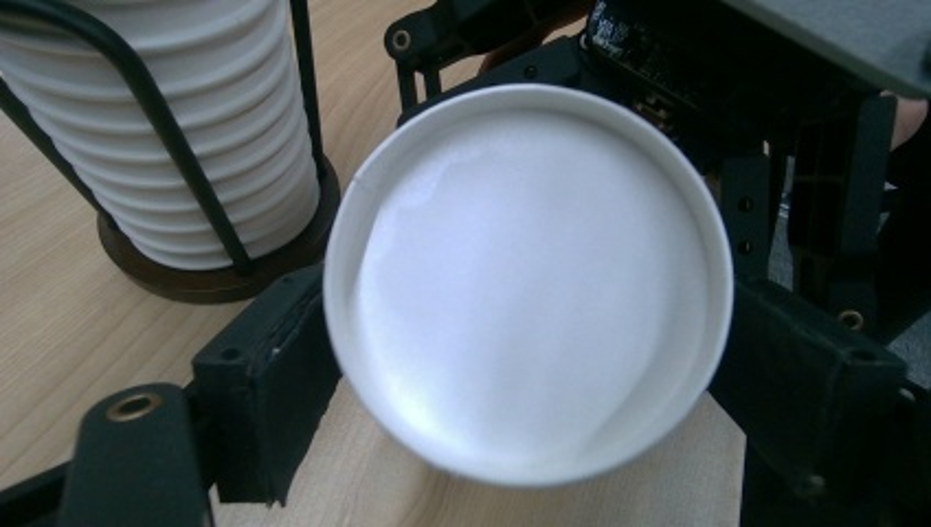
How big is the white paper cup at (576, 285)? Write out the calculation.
Physical size ~ 5.9 cm
Endpoints: (323, 285), (732, 285)
Size in pixels = 732 - 323 = 409 px
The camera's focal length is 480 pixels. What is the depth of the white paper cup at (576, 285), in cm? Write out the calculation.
Distance from the camera = focal length * physical size / size in pixels = 480 * 5.9 / 409 = 6.9 cm
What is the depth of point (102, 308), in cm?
20.1
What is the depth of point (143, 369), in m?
0.189
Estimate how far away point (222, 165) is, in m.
0.165
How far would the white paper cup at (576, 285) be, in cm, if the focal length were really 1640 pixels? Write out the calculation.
Distance from the camera = focal length * physical size / size in pixels = 1640 * 5.9 / 409 = 23.7 cm
